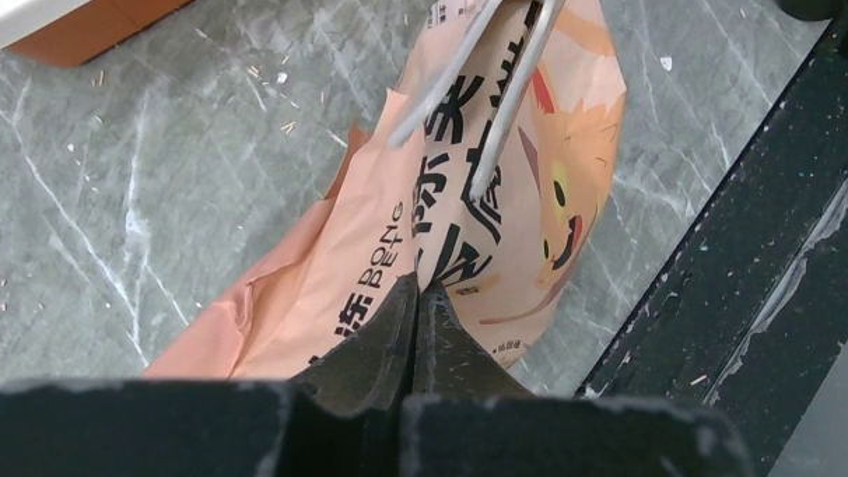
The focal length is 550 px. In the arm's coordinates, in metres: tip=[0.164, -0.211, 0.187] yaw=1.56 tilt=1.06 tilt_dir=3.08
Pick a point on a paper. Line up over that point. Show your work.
Paper: at (462, 223)
Where the gripper would land: (410, 308)
Gap right in the picture: about 0.009 m
Gap up in the picture: about 0.017 m
Picture right, in the arm's axes = (cos(yaw), sin(yaw)) = (cos(1.56), sin(1.56)) = (0.011, 1.000)
Picture up, in the arm's axes = (-sin(yaw), cos(yaw)) = (-1.000, 0.011)
Move = gap right * picture right + gap up * picture up = 0.009 * (0.011, 1.000) + 0.017 * (-1.000, 0.011) = (-0.017, 0.009) m
Goal = tip + move = (0.164, -0.211) + (-0.017, 0.009) = (0.147, -0.202) m
Length of the move = sqrt((-0.017)^2 + 0.009^2) = 0.019 m
Lined up before the move (within 0.02 m)? 0.019 < 0.02, so yes
